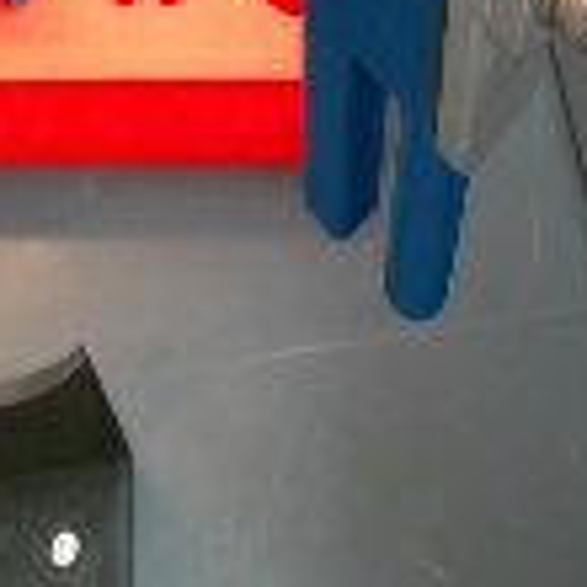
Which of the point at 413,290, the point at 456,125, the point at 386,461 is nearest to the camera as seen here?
the point at 456,125

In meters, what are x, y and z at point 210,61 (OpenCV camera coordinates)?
(-0.035, -0.075, 0.355)

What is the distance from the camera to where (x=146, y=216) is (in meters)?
0.388

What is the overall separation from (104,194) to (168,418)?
0.300 ft

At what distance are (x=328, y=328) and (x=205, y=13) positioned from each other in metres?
0.117

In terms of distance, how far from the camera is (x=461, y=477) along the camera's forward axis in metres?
0.337

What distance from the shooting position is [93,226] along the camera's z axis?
387mm

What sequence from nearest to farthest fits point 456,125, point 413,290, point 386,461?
1. point 456,125
2. point 413,290
3. point 386,461

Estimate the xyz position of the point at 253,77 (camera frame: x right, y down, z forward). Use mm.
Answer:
(-17, -69, 350)

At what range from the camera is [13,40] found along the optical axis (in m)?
0.364

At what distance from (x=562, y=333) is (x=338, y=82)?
22.8cm

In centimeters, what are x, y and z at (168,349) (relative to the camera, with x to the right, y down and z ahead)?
(-5.3, 1.7, 36.4)

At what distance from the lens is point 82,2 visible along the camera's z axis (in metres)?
0.369

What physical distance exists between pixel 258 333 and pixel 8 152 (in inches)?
5.40

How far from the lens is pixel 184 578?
13.01 inches

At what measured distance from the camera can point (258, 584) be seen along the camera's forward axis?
32.8cm

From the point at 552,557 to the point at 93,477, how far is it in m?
0.180

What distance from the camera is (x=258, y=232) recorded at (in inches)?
15.04

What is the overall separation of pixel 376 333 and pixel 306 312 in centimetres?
3.1

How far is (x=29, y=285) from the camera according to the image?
14.91 inches

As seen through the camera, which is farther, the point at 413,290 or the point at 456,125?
the point at 413,290
